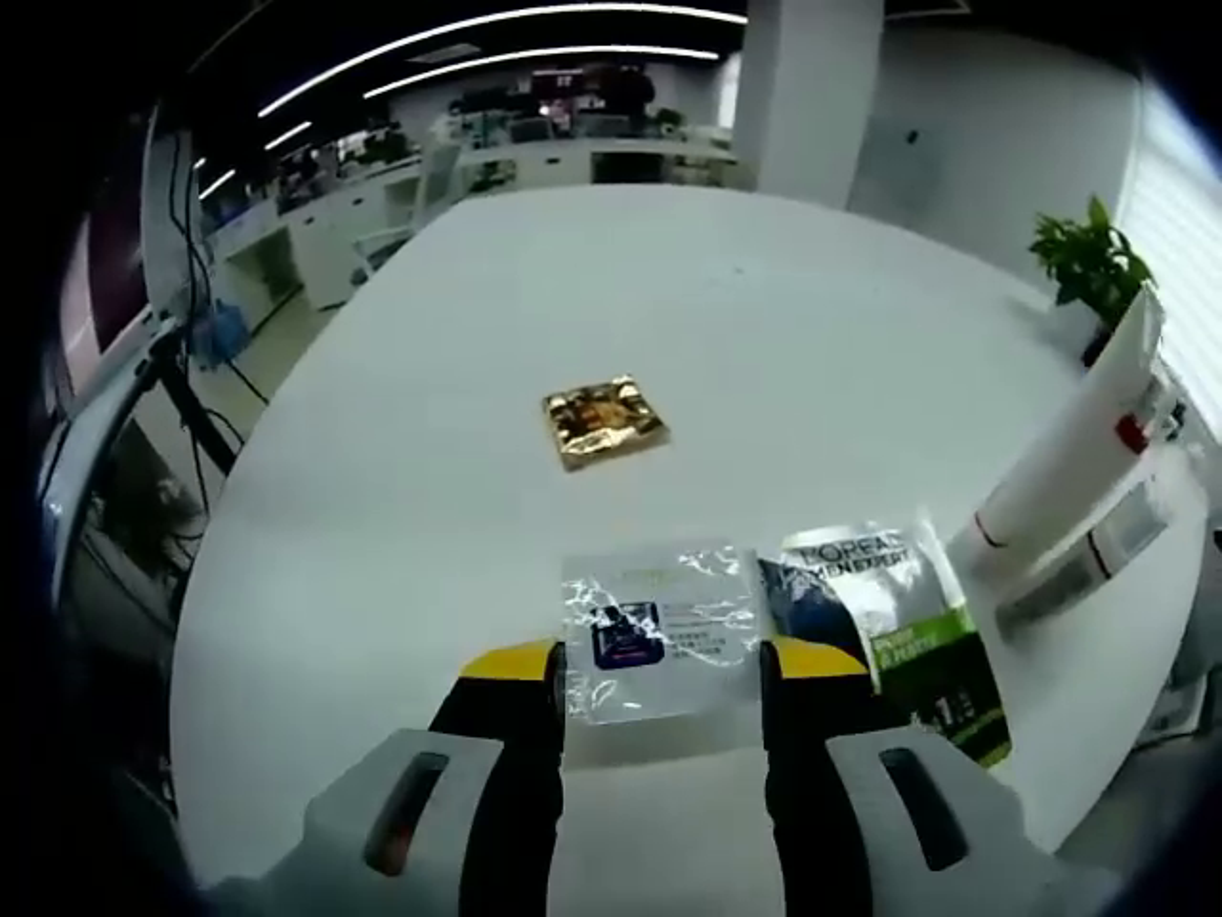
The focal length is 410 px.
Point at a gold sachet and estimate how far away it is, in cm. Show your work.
Pixel: (608, 423)
Edges: (553, 434), (649, 404)
Span in pixels = √((649 − 553)² + (434 − 404)²) = 101 px
Physical span ≈ 6.3 cm
Distance from the camera = focal length × physical span / span in pixels = 410 × 6.3 / 101 = 25.6 cm
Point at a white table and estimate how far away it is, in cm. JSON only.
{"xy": [764, 323], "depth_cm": 33.4}
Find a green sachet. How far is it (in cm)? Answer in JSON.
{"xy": [900, 621], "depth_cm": 15.9}
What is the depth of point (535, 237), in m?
0.477
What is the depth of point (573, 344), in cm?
29.6
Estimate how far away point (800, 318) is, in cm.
35.0
